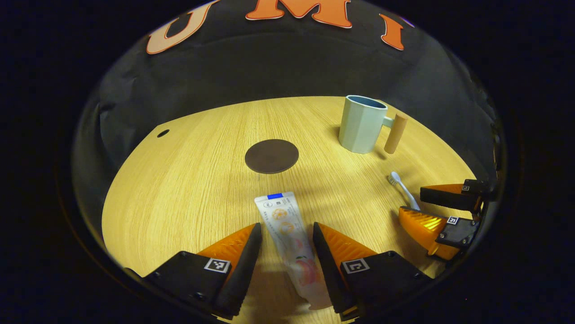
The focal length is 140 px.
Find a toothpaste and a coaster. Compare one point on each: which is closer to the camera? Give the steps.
Toothpaste: at (289, 236), depth ≈ 12.5 cm
Coaster: at (271, 155), depth ≈ 22.7 cm
Compare the depths: 12.5 < 22.7
Closer to the camera: toothpaste
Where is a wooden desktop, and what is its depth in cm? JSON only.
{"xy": [188, 179], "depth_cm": 19.5}
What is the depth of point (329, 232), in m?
0.115
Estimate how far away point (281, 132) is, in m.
0.284
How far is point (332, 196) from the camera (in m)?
0.166
